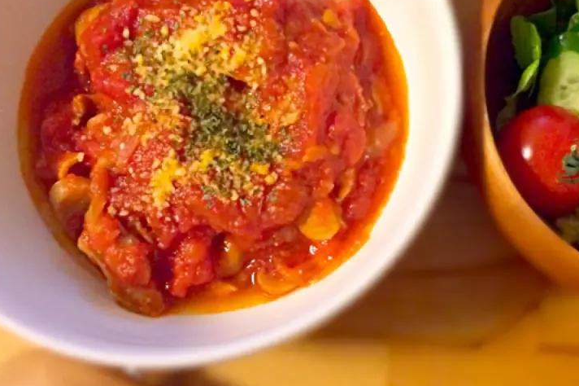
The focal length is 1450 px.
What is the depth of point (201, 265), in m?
0.403
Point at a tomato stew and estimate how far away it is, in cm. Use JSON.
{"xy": [215, 123], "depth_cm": 40.3}
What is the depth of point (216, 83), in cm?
40.5
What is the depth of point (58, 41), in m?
0.430
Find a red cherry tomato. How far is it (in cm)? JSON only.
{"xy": [550, 158], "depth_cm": 38.5}
